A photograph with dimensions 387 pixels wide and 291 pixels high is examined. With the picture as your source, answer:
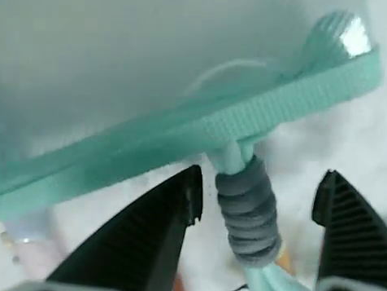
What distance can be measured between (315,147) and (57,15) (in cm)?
9.4

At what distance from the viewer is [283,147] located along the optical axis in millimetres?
128

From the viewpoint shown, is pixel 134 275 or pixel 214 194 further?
pixel 214 194

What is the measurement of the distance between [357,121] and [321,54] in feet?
0.09

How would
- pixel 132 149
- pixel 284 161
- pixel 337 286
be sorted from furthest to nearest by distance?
pixel 284 161, pixel 132 149, pixel 337 286

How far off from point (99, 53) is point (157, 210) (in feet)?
0.17

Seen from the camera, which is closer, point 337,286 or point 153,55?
point 337,286

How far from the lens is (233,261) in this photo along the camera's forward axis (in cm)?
14.6

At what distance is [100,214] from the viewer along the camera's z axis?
0.14 metres

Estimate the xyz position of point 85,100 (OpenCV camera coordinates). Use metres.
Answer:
(-0.035, -0.015, 0.123)

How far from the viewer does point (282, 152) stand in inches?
5.06

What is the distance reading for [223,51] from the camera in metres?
0.12

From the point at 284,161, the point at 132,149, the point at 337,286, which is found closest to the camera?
the point at 337,286

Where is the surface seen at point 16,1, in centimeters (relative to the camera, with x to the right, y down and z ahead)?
(-5.2, -4.2, 11.2)

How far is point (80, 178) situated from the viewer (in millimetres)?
104

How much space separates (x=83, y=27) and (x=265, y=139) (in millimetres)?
69

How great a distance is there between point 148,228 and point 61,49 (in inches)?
2.42

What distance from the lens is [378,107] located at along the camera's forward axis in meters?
0.12

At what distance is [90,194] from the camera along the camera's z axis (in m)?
0.14

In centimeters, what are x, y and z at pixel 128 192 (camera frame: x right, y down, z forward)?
(-2.3, 1.7, 13.6)

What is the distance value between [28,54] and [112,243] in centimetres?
6.4

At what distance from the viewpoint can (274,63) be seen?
117mm

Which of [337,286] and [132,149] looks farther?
[132,149]
